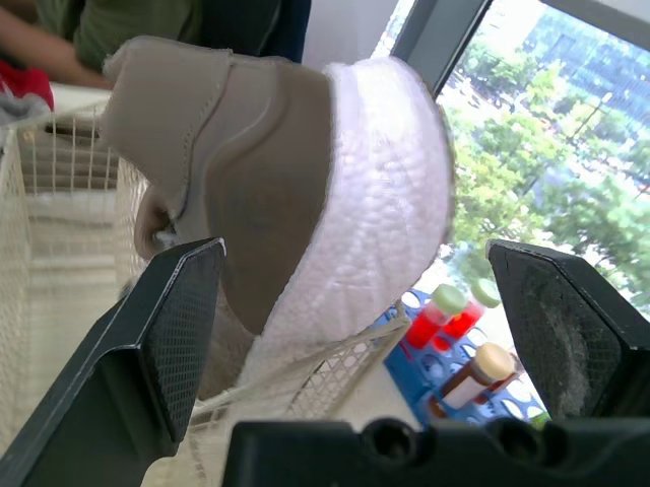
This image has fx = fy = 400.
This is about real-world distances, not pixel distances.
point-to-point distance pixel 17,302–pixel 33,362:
0.057 meters
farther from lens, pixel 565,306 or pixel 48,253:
pixel 48,253
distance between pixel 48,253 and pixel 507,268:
0.390 meters
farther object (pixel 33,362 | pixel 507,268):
pixel 33,362
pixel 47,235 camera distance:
0.357 meters
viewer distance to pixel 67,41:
0.732 meters
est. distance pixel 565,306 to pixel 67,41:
0.930 meters
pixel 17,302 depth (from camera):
0.311 meters
